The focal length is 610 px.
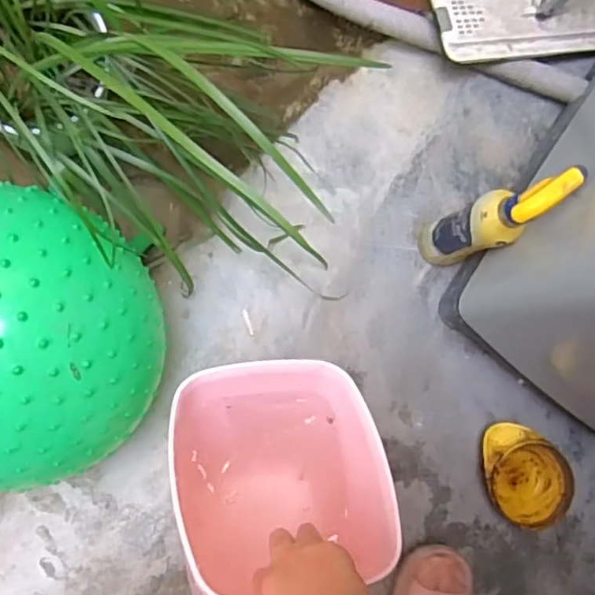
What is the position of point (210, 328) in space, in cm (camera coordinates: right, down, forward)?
(-12.0, 4.4, 83.8)

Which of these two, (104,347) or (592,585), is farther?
(592,585)

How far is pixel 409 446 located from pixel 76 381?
0.486m

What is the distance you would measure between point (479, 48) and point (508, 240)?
30.5cm

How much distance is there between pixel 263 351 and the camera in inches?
32.23

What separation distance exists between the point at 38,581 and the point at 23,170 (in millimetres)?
509

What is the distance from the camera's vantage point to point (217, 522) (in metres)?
0.727

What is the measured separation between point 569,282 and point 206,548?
0.582 meters

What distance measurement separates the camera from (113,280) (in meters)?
0.590

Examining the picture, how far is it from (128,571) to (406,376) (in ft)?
1.469

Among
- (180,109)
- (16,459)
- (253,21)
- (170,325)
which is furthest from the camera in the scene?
(253,21)

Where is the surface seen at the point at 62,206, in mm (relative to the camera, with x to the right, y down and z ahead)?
(-227, -86, 598)

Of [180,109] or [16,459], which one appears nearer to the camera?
[16,459]

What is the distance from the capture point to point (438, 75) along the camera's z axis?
0.914m

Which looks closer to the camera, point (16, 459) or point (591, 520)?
point (16, 459)

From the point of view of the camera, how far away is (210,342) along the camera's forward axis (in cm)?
82.8

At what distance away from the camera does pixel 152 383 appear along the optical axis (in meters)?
0.650

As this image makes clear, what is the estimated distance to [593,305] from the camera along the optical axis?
2.750ft

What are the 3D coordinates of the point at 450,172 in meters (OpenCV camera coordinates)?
(0.220, -0.179, 0.898)

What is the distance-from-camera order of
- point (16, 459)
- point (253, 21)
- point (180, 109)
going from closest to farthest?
1. point (16, 459)
2. point (180, 109)
3. point (253, 21)

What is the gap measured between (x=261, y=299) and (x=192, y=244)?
12.6 cm

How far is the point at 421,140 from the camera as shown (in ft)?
2.920

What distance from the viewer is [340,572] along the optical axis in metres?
0.462
